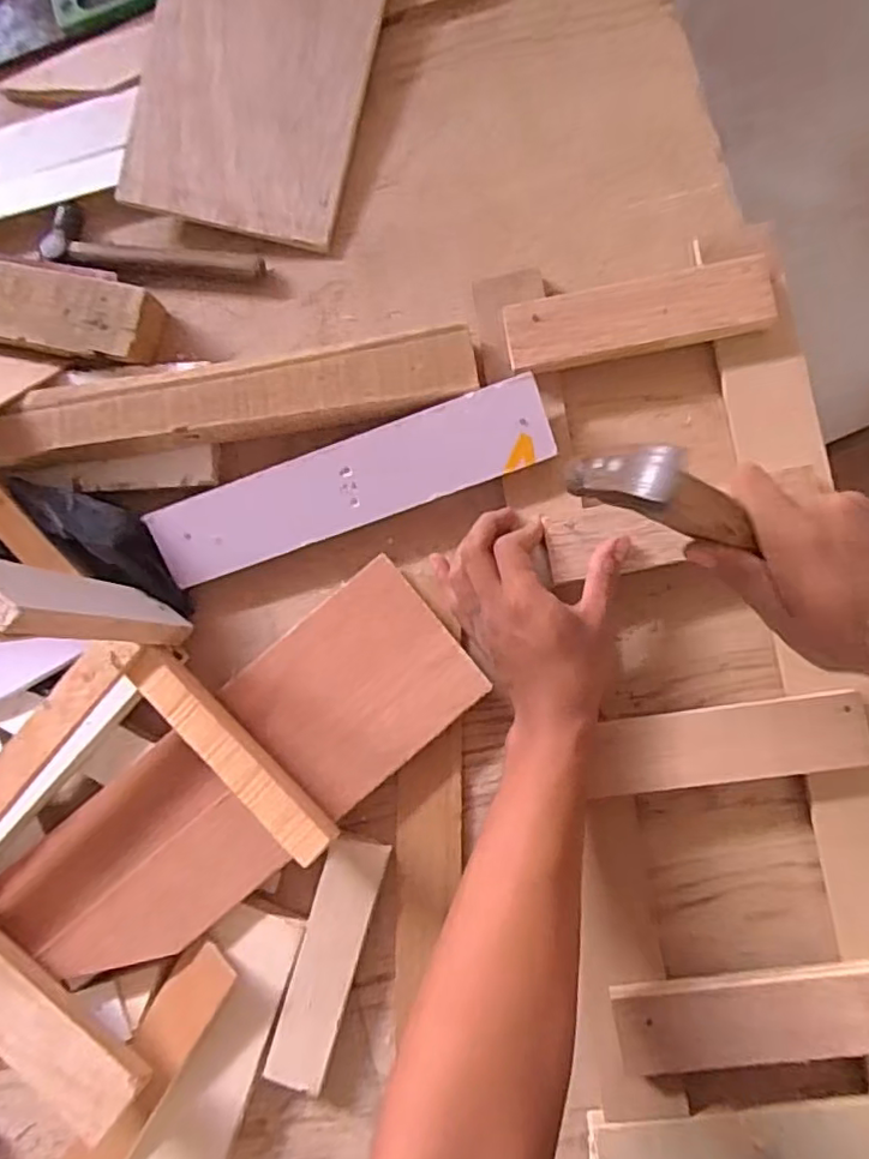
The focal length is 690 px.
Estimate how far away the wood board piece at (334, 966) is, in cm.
49.6
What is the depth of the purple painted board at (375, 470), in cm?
51.4
